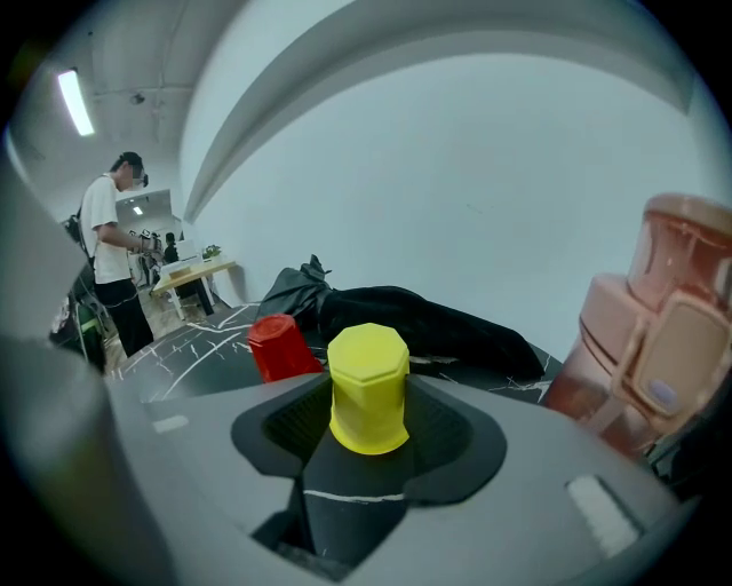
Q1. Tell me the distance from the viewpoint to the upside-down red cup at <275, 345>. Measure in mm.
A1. 139 millimetres

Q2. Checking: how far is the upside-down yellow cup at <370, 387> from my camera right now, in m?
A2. 0.09 metres

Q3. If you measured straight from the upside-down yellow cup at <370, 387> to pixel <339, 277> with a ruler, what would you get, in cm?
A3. 54 centimetres

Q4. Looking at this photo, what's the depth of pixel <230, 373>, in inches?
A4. 7 inches

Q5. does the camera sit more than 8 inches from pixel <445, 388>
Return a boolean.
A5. false

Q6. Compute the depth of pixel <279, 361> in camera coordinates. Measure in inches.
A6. 6 inches

